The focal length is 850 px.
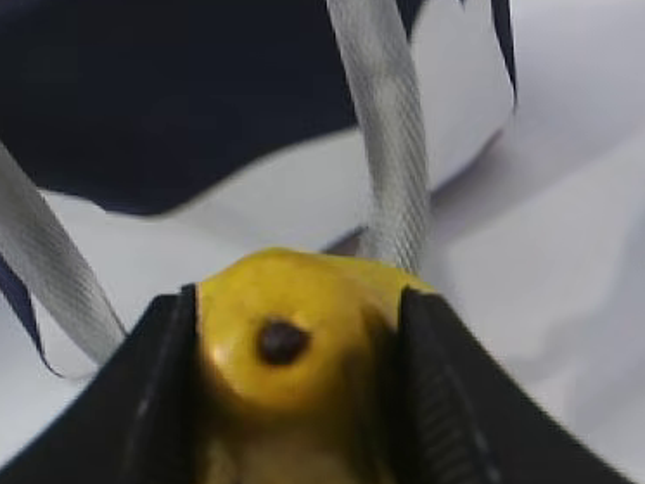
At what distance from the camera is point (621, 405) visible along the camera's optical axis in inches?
11.92

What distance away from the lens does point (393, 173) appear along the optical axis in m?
0.22

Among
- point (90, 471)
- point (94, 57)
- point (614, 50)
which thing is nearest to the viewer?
point (90, 471)

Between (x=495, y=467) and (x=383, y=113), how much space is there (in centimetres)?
14.5

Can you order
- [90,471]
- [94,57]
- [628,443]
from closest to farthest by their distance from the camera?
1. [90,471]
2. [94,57]
3. [628,443]

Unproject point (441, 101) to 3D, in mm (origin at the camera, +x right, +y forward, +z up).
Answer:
(45, 315, 53)

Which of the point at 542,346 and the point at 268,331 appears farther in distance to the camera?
the point at 542,346

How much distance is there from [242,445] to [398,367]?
0.88 inches

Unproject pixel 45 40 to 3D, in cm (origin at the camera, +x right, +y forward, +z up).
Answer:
(-6.5, 19.7, 4.8)

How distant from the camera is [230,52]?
0.22 meters

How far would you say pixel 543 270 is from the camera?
35.1 cm

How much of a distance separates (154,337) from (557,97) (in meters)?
0.35

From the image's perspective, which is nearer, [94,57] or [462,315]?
[94,57]

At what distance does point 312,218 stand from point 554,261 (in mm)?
107

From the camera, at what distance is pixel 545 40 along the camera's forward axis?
44.7 cm

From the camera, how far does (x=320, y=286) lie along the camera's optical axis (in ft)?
0.34

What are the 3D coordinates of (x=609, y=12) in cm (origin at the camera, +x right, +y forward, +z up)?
(15.2, 44.6, 12.1)

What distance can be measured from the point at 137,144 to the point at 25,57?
0.05 m

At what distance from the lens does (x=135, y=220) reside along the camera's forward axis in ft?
0.90

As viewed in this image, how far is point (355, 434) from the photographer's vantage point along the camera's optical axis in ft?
0.33

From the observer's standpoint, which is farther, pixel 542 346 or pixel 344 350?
pixel 542 346

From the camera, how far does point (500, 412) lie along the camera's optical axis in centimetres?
8.7

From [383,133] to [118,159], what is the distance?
8.0cm
